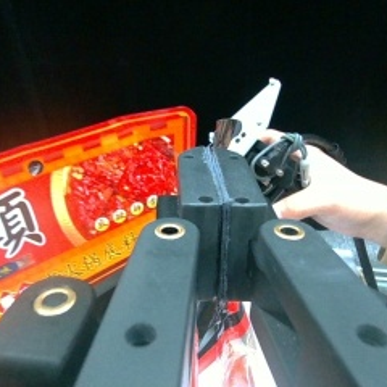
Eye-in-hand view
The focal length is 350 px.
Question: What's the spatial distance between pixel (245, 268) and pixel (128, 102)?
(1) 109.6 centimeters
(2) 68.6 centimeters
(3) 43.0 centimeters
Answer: (1)

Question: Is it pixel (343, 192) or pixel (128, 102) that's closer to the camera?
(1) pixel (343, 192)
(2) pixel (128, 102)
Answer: (1)

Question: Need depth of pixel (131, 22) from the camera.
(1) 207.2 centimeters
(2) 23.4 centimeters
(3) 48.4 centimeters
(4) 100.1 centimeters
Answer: (4)

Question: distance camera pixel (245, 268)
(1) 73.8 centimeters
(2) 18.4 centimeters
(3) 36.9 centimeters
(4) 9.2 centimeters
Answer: (4)

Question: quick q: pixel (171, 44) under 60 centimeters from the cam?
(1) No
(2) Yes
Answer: (1)

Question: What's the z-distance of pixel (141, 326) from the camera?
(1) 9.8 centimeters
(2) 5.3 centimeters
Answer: (2)

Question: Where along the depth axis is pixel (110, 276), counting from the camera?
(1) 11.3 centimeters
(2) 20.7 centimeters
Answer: (2)

